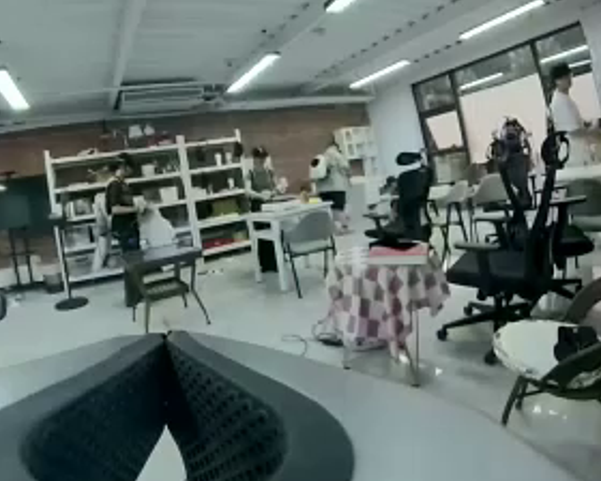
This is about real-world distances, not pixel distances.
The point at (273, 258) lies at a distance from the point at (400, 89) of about 343.4 centimetres.
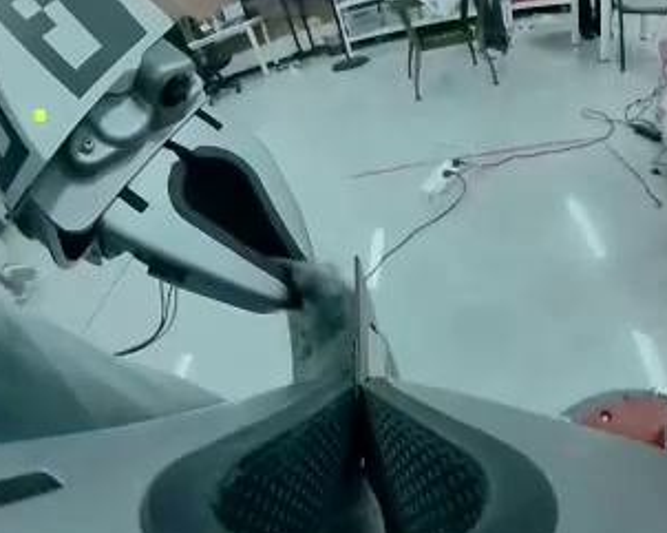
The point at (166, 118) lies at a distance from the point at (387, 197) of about 125.7 centimetres.
